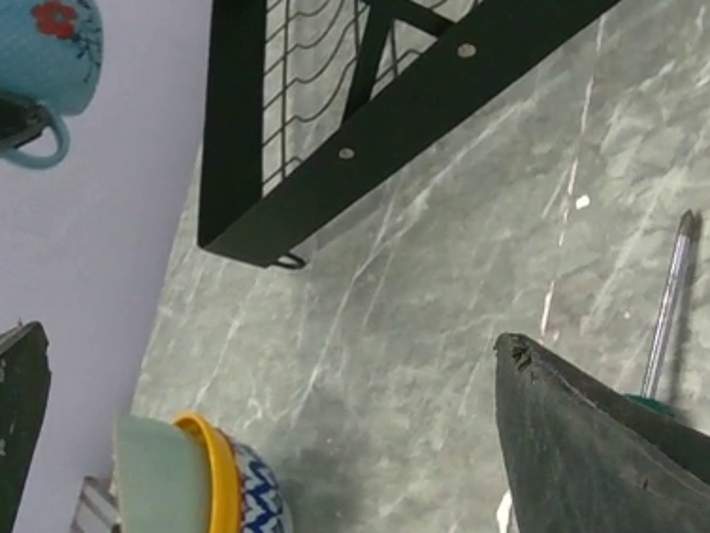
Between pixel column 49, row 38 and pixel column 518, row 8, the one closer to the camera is pixel column 518, row 8.
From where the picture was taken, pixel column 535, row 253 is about 38.8 cm away.
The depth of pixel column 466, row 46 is 37.9 cm.
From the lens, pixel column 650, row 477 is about 8.6 cm away.
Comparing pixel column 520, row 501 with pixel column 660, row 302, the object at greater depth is pixel column 660, row 302.
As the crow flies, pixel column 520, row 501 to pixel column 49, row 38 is 42.5 cm.
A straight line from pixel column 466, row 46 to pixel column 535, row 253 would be 10.1 cm long.
